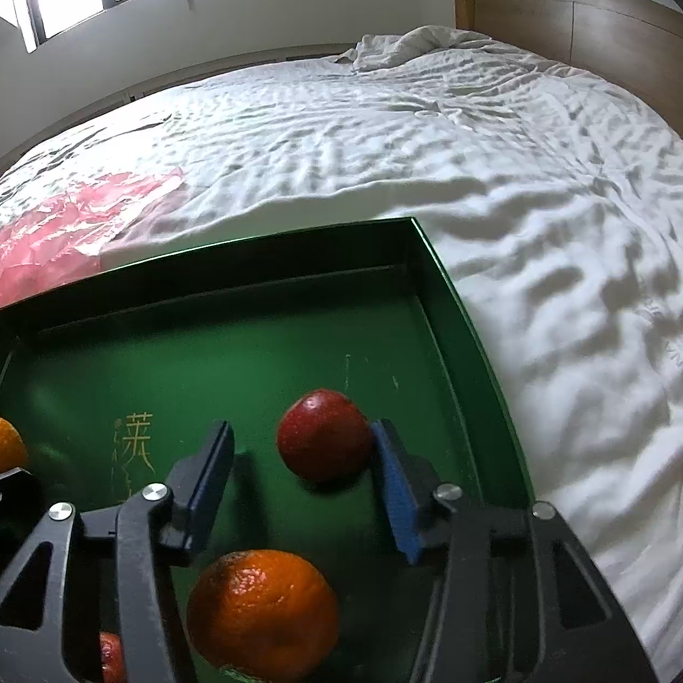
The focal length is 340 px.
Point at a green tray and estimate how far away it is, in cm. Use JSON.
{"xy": [113, 371], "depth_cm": 16.2}
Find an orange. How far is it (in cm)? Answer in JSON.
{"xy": [261, 610], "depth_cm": 6.3}
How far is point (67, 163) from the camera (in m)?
0.485
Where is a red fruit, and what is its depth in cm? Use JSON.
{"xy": [324, 435], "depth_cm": 10.3}
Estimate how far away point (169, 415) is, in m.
0.143
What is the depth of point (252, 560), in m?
0.076
